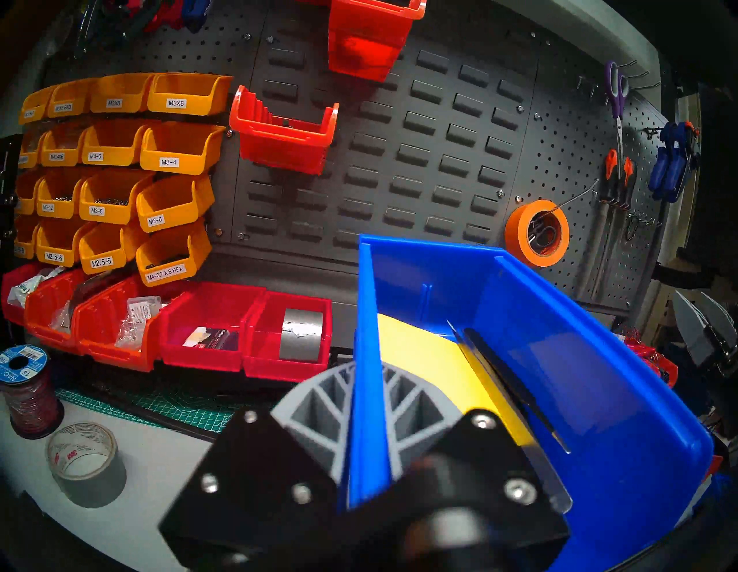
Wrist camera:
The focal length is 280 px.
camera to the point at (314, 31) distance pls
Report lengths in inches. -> 14.2 inches
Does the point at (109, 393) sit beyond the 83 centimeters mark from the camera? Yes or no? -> no
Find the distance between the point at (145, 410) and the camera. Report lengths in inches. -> 13.1 inches
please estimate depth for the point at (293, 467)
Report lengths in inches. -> 2.4 inches
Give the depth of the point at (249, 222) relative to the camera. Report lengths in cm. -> 43.1 centimeters
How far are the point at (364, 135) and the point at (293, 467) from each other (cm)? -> 45.3 centimeters
